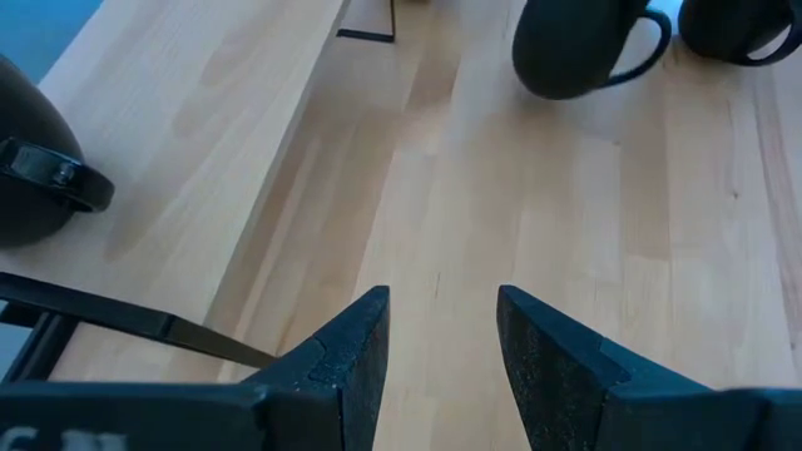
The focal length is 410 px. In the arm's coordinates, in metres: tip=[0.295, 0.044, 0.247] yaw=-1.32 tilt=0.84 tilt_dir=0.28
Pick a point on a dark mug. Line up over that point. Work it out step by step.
Dark mug: pixel (52, 187)
Where the gripper would land: (426, 399)
Error right in the image ≈ -0.185 m
Error up in the image ≈ 0.076 m
Image right, in the arm's axes = (cos(yaw), sin(yaw)) = (cos(-1.32), sin(-1.32)) = (0.248, -0.969)
Image up, in the arm's axes = (-sin(yaw), cos(yaw)) = (0.969, 0.248)
Move = error right · image right + error up · image up = -0.185 · (0.248, -0.969) + 0.076 · (0.969, 0.248) = (0.028, 0.198) m
New position = tip + move = (0.295, 0.044) + (0.028, 0.198) = (0.323, 0.242) m
Distance to move = √(0.028² + 0.198²) = 0.200 m
Lined up before moving (within 0.02 m)? 0.200 ≥ 0.02, so no
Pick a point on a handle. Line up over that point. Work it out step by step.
Handle: pixel (34, 164)
Where the gripper would land: (426, 399)
Error right in the image ≈ -0.190 m
Error up in the image ≈ 0.084 m
Image right, in the arm's axes = (cos(yaw), sin(yaw)) = (cos(-1.32), sin(-1.32)) = (0.248, -0.969)
Image up, in the arm's axes = (-sin(yaw), cos(yaw)) = (0.969, 0.248)
Move = error right · image right + error up · image up = -0.190 · (0.248, -0.969) + 0.084 · (0.969, 0.248) = (0.034, 0.205) m
New position = tip + move = (0.295, 0.044) + (0.034, 0.205) = (0.329, 0.249) m
Distance to move = √(0.034² + 0.205²) = 0.208 m
Lined up before moving (within 0.02 m)? 0.208 ≥ 0.02, so no
